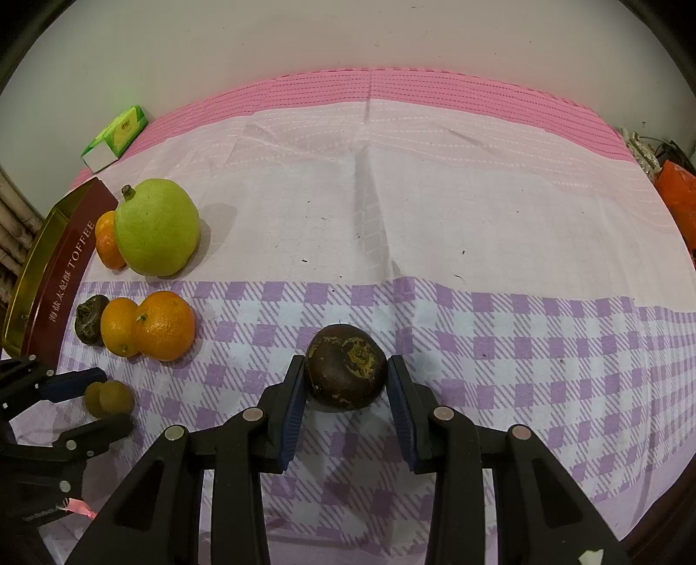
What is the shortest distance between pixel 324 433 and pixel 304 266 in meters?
0.092

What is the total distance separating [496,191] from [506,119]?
0.538 ft

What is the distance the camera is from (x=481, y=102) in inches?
9.62

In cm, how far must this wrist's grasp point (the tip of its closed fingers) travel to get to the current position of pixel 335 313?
2.9

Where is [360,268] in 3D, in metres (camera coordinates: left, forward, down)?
(-0.008, 0.147, -0.015)

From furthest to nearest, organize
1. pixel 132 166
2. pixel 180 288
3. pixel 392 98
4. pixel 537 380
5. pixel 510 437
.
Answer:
pixel 132 166 > pixel 392 98 > pixel 180 288 > pixel 537 380 > pixel 510 437

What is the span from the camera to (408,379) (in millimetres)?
96

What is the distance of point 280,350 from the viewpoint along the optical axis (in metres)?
0.132

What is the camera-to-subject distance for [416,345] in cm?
11.4

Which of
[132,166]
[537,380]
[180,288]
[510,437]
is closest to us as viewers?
[510,437]

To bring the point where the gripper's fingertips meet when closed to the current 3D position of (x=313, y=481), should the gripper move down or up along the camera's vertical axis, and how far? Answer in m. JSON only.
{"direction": "down", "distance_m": 0.050}

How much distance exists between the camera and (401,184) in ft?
0.556

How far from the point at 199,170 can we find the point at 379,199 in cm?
18.9

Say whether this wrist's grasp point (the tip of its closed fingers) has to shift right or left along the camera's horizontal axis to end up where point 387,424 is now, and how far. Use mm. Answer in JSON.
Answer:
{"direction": "right", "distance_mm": 18}

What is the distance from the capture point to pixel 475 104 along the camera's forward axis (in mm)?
241

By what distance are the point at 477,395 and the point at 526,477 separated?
6.8 centimetres

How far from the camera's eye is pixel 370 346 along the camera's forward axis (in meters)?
0.110

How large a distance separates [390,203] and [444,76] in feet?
1.031

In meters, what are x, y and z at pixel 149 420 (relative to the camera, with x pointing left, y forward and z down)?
(0.120, 0.118, 0.077)

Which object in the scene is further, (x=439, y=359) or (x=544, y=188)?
(x=544, y=188)

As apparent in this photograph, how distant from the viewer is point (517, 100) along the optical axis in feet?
0.821

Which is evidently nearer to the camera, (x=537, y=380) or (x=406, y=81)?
(x=537, y=380)

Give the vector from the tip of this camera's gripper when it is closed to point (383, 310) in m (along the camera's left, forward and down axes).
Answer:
(-0.017, 0.003, -0.029)

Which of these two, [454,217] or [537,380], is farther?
[454,217]

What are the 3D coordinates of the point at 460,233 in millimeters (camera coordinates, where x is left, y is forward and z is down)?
(-72, 154, -39)

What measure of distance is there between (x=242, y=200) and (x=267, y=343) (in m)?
0.117

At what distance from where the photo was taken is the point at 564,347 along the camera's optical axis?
115mm
